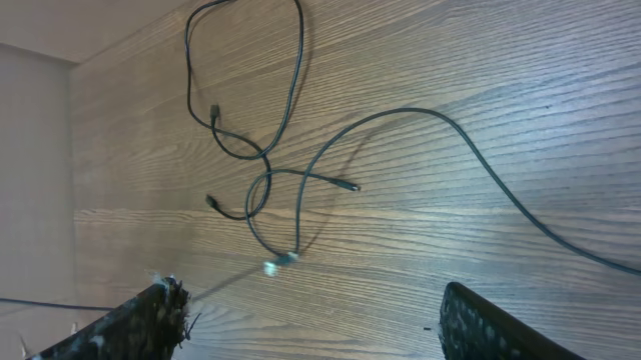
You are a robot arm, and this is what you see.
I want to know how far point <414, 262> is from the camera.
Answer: 0.365 m
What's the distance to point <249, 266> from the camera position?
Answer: 0.504 m
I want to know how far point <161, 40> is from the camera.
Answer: 0.631 m
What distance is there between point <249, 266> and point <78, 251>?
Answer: 0.623 m
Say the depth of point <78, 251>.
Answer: 0.842 m
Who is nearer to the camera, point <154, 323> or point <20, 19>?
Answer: point <154, 323>
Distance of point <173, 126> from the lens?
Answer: 0.611 m
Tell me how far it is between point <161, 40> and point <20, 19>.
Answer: 0.279 m
